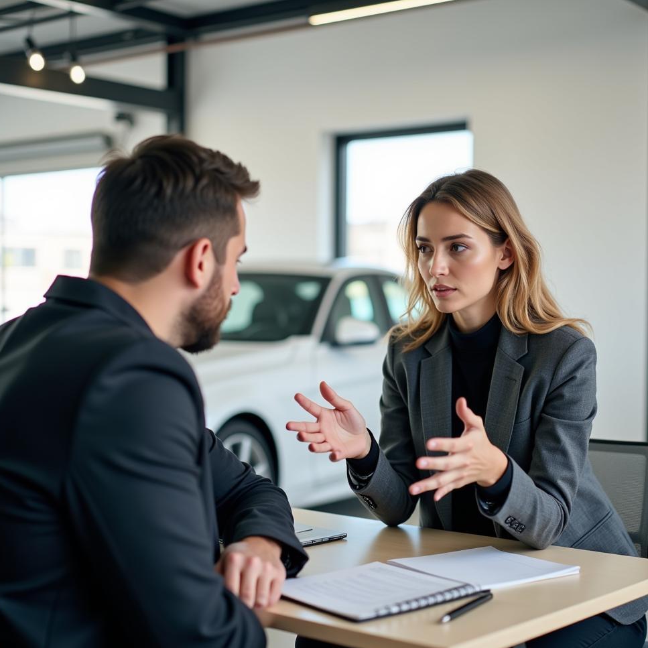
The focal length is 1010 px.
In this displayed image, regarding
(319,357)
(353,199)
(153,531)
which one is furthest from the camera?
(353,199)

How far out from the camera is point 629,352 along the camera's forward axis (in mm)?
6302

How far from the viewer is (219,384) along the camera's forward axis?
504 cm

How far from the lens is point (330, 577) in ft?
5.66

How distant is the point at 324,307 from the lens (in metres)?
5.81

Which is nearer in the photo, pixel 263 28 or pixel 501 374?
pixel 501 374

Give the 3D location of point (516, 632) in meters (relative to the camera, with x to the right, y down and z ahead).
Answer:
(0.28, 0.44, 1.45)

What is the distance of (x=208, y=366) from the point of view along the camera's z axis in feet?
16.8

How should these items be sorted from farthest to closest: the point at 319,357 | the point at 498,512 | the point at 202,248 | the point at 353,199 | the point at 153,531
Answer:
the point at 353,199, the point at 319,357, the point at 498,512, the point at 202,248, the point at 153,531

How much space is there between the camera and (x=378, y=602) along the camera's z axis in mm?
1530

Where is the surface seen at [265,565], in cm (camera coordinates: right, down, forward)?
(-9, 38, 158)

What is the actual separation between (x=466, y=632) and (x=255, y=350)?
13.3 feet

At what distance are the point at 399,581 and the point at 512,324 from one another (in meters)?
0.95

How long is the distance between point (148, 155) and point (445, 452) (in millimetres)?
1210

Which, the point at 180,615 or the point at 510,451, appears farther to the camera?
the point at 510,451

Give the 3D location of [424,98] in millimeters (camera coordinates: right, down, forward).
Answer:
(740, -1657, 7456)

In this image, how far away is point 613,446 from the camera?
2585 mm

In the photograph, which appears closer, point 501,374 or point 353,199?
point 501,374

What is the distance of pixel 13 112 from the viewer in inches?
437

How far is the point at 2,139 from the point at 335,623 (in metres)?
10.7

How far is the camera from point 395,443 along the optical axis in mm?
2552

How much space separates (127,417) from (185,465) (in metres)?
0.11

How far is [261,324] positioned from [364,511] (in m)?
1.23
